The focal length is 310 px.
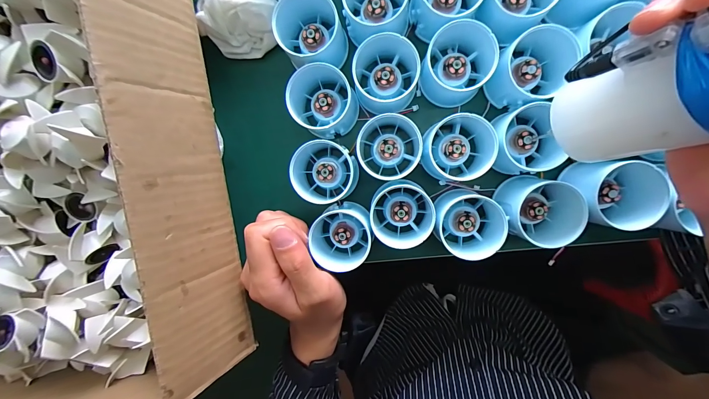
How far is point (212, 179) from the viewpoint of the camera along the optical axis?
0.248 meters

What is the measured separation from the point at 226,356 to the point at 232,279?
0.194 ft

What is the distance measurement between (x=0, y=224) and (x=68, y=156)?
0.074 metres

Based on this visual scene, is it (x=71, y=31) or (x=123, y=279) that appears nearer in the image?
(x=71, y=31)

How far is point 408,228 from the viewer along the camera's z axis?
0.290 m

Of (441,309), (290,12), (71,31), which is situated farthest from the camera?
(441,309)

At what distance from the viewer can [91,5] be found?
0.599 feet

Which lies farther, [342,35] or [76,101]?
[342,35]

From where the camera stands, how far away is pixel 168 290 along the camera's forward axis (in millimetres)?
207

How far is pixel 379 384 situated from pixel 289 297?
0.298 meters

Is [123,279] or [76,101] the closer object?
[76,101]

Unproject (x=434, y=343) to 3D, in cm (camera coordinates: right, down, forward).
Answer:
(11.3, 20.5, 44.2)

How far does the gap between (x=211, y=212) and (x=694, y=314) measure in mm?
365

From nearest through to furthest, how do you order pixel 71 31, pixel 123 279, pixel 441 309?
1. pixel 71 31
2. pixel 123 279
3. pixel 441 309

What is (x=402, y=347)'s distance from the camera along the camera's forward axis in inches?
17.80

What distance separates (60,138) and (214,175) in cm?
9.3

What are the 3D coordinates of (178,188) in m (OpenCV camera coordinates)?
(-0.125, -0.008, 0.221)

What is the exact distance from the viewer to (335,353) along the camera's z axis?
30.6cm

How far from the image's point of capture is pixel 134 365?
0.883 feet

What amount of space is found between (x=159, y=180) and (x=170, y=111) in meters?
0.050

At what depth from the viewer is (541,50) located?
10.15 inches

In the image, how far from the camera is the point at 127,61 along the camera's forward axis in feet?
0.645

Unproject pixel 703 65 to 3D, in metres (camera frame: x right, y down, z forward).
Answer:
(0.136, -0.052, 0.121)
